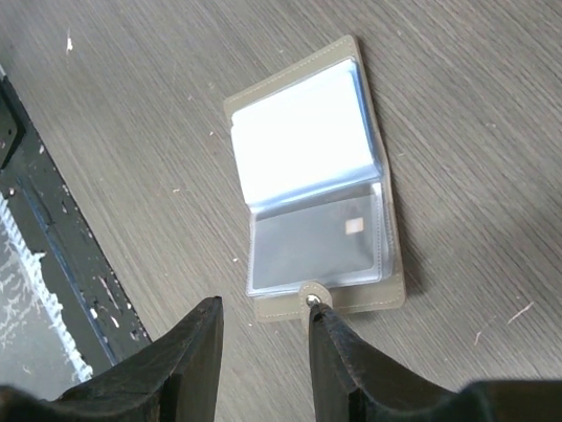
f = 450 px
If the hand keeps moving straight where it points, how far until the fingertips are level with the card holder seen at (307, 206)? [cm]
Answer:
12.3cm
Is the gripper lined up with the card holder seen at (307, 206) to within 3.6cm?
Answer:
no
